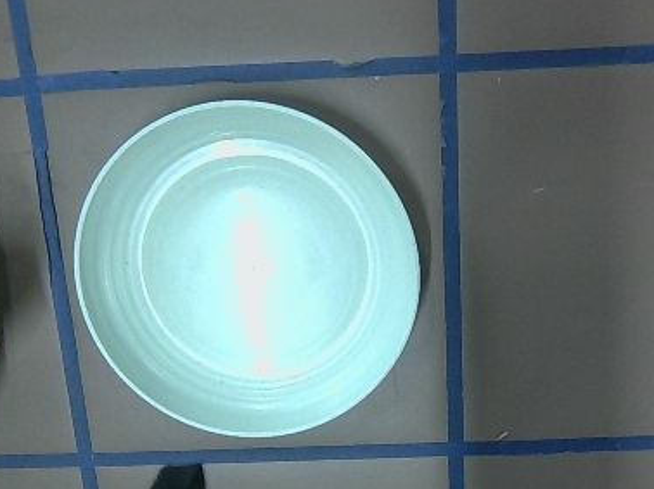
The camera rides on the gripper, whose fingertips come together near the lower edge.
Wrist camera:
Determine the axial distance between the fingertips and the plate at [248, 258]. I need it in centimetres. Roughly 31.9 centimetres.
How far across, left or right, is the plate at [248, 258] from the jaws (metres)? 0.103 metres left, roughly.
